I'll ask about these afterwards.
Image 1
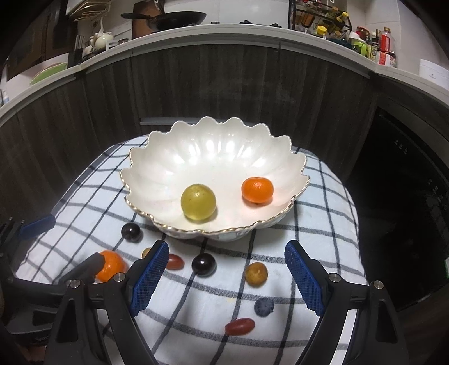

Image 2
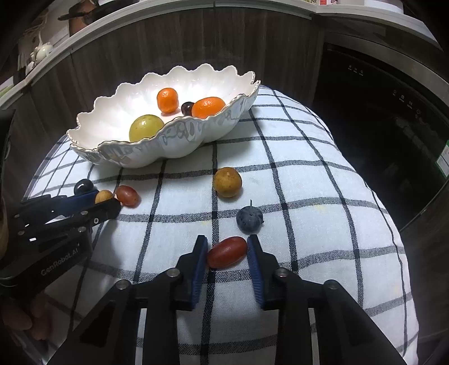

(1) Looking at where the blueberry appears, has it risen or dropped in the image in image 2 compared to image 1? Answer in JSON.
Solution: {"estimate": "risen"}
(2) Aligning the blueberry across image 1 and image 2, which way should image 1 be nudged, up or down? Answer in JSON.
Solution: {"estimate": "up"}
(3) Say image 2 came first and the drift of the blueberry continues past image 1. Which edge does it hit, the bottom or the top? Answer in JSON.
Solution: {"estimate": "the bottom"}
